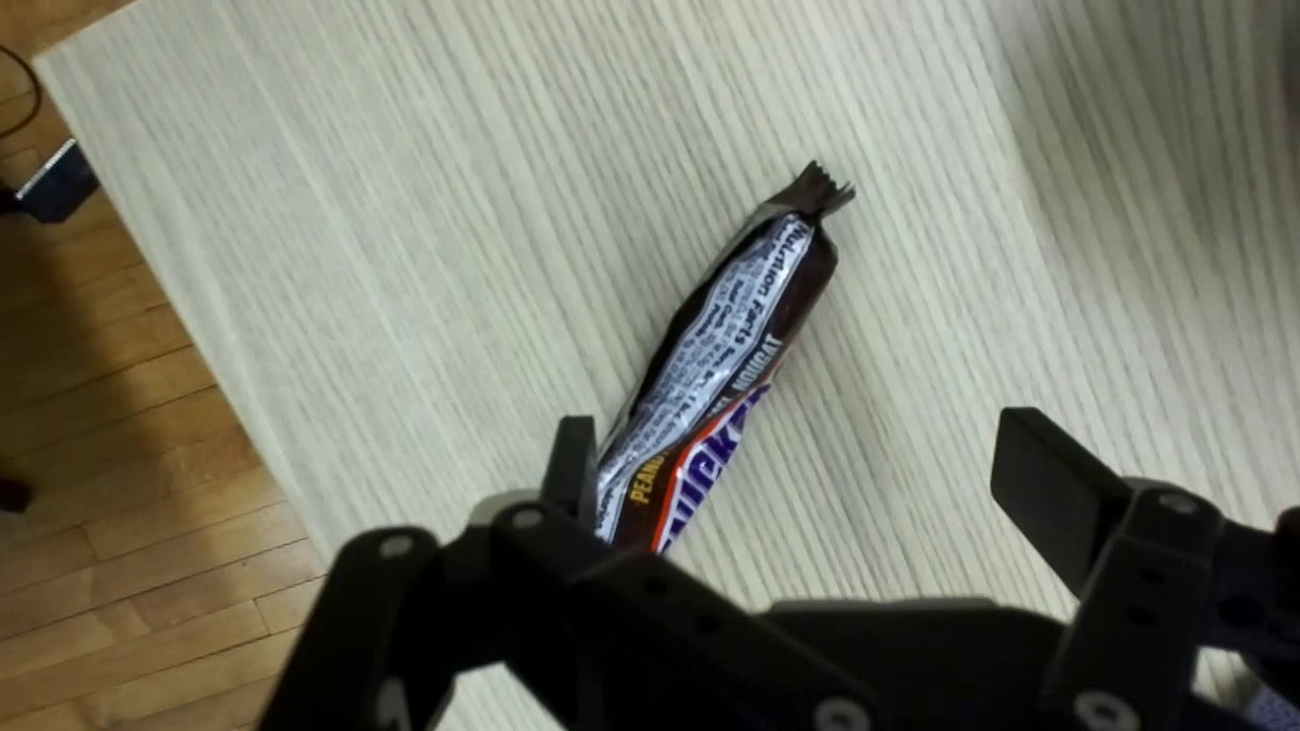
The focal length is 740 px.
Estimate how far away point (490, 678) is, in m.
0.242
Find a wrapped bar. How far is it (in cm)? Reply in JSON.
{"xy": [716, 377], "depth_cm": 18.1}
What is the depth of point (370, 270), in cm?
21.1
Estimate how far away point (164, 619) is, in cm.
96.1
